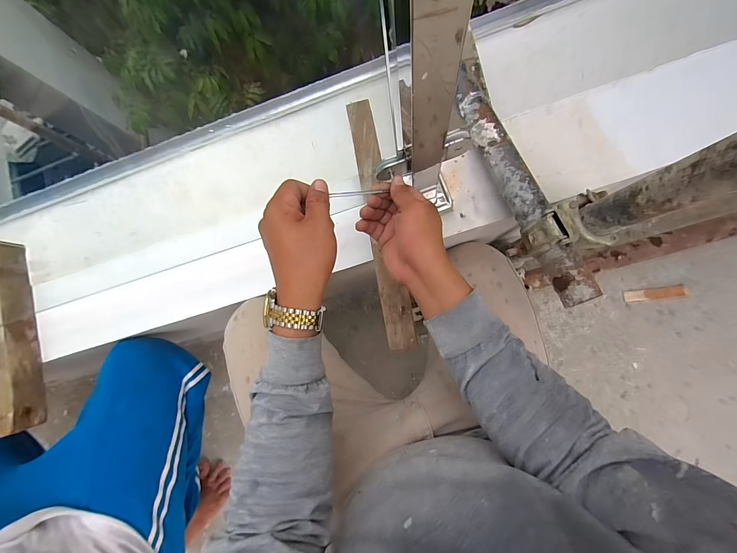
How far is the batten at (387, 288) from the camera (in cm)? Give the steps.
Edge pixels: (356, 102), (405, 350)
Physical size ~ 38.9 cm
Size in pixels = sqrt((405 - 356)**2 + (350 - 102)**2) = 253 px
Focal length ~ 320 px
Distance = focal length * physical size / size in pixels = 320 * 38.9 / 253 = 49.2 cm
